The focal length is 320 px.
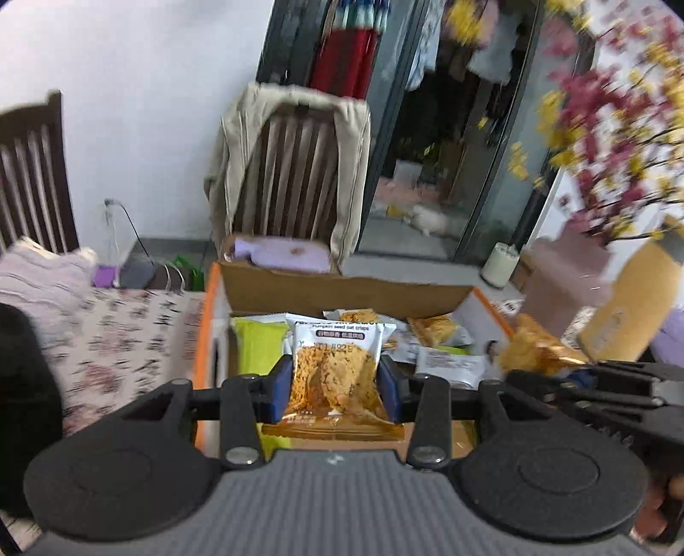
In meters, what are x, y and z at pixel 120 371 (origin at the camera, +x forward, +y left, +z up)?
(0.240, 0.201, -0.081)

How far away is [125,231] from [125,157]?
1.163ft

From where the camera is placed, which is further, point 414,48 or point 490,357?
point 414,48

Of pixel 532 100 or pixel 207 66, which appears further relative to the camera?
pixel 532 100

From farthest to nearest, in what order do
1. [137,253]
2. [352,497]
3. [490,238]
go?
1. [490,238]
2. [137,253]
3. [352,497]

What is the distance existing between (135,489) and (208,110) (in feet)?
5.040

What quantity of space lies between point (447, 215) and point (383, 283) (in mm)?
2617

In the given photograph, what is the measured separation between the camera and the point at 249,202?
3.351 ft

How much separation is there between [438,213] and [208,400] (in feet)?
9.406

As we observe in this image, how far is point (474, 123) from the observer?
3.036m

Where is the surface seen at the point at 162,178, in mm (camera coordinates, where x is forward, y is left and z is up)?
(1298, 832, 504)

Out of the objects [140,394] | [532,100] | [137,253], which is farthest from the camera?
[532,100]

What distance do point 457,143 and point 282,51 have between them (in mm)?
2565

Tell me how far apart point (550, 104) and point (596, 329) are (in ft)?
1.363

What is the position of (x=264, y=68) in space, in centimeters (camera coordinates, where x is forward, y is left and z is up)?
(123.1, 34.1, 101.5)

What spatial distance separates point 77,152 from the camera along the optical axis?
719mm

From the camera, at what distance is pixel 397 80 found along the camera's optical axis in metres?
1.520

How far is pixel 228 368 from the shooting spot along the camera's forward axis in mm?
269

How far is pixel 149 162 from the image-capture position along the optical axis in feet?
4.032

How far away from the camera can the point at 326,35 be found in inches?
33.91

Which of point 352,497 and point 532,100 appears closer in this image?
point 352,497

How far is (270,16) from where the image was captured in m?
1.070

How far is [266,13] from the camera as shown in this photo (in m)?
1.042
